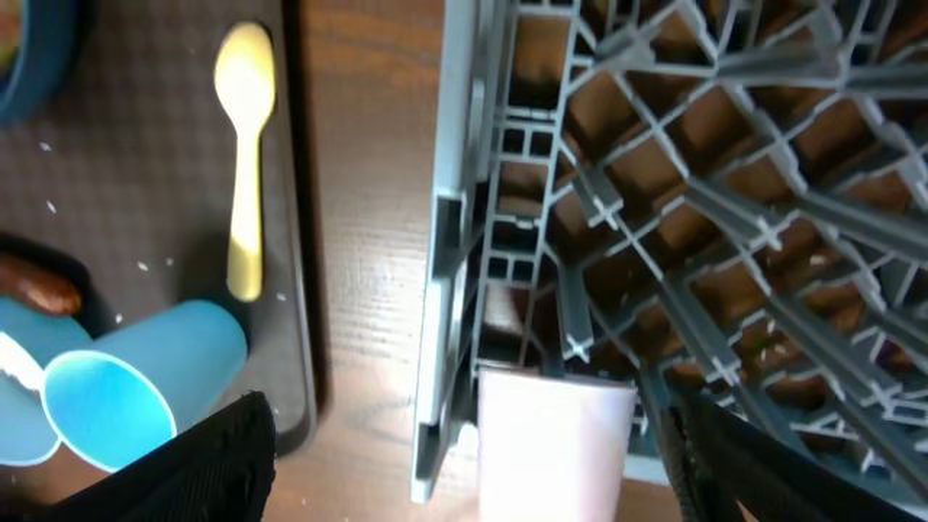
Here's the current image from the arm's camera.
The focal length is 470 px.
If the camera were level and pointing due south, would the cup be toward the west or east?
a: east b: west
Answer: a
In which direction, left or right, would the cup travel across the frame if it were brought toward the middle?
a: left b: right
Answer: b
